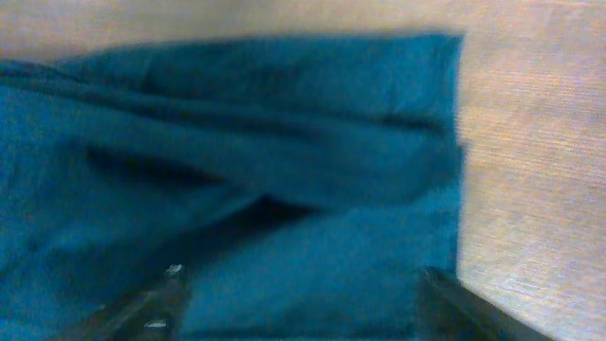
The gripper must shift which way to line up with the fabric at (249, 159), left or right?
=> left
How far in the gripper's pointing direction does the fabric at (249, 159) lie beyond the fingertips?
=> 4.5in
